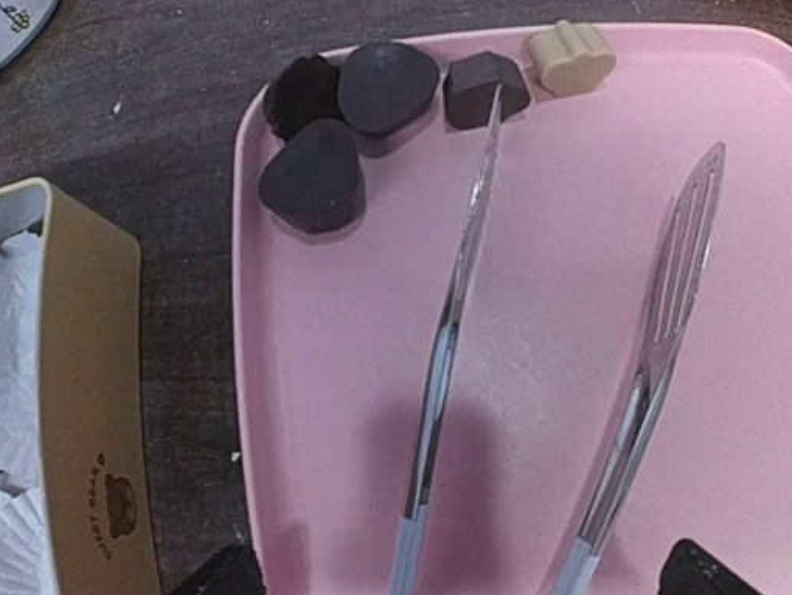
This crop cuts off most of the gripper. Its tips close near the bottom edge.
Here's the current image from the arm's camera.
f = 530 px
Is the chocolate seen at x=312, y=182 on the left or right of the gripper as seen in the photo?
Left
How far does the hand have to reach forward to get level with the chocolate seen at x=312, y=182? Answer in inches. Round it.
~3in
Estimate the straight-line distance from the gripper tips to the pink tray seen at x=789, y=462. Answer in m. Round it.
~0.12m
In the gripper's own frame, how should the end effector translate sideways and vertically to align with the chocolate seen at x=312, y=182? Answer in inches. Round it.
Left: 2in / up: 2in
